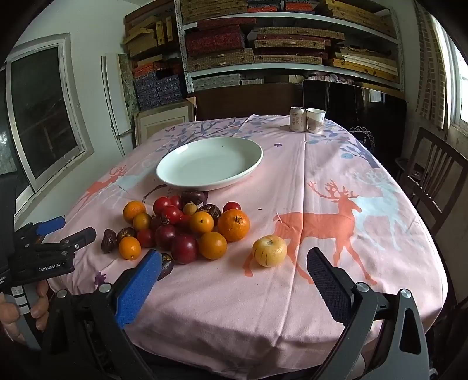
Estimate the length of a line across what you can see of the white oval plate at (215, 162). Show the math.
True size ≈ 25.2 cm
Opposite edges: (156, 175), (262, 153)
Apparent size = √((262 - 156)² + (175 - 153)²) = 108 px
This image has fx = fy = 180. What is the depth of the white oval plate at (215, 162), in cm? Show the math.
Depth = focal length × true size / apparent size = 180 × 25.2 / 108 = 42.0 cm
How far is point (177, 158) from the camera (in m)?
0.48
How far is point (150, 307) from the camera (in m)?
0.17
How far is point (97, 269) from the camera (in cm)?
20.6
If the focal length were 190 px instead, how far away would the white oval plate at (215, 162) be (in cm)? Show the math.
Depth = focal length × true size / apparent size = 190 × 25.2 / 108 = 44.3 cm
